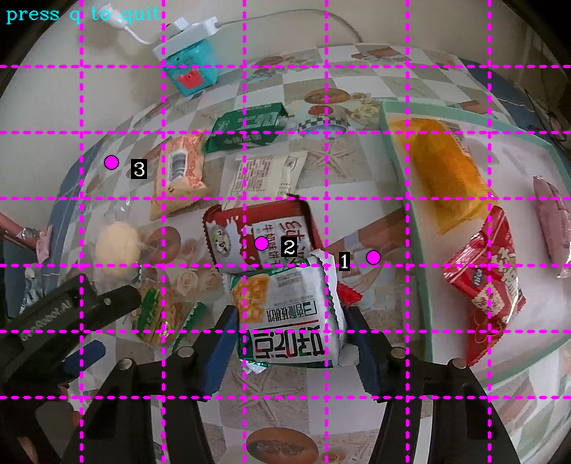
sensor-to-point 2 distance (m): 0.130
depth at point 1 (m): 0.143
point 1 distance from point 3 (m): 0.448
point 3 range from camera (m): 0.284
